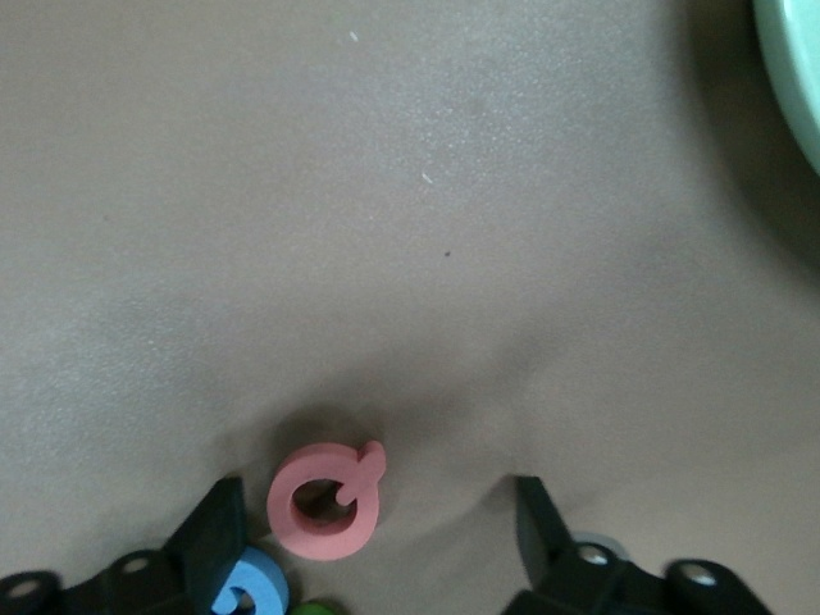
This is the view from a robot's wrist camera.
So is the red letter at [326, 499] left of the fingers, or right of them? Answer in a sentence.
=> In the photo, the red letter at [326, 499] is found to the left of the gripper.
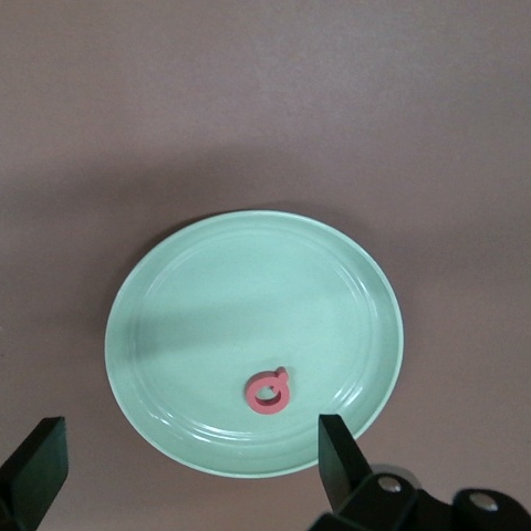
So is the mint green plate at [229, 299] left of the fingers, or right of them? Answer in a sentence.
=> In the photo, the mint green plate is found to the right of the gripper.
